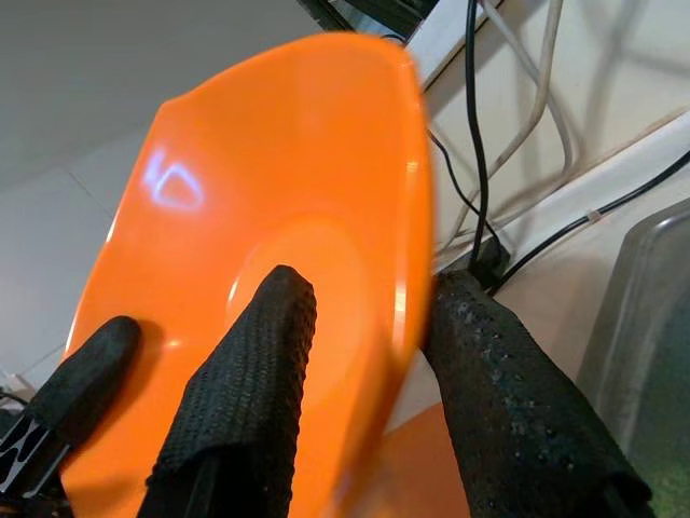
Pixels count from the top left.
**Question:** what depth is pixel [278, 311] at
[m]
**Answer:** 0.078 m.

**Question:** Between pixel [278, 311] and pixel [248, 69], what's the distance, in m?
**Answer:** 0.137 m.

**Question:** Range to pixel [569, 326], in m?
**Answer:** 0.298 m.

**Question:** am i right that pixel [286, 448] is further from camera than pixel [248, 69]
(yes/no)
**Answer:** No.

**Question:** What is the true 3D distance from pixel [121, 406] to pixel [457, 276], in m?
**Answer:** 0.192 m.

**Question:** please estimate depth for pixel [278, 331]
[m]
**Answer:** 0.073 m.

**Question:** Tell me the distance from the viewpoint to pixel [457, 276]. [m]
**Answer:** 0.091 m.

